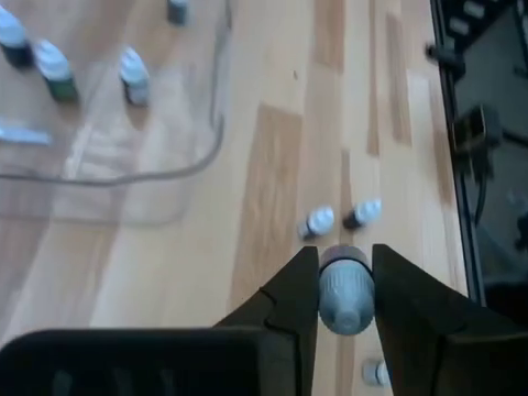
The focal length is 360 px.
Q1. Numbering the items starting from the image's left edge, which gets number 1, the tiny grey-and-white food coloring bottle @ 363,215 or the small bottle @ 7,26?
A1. the small bottle

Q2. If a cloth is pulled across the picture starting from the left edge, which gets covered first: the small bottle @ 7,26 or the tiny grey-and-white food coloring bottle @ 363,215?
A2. the small bottle

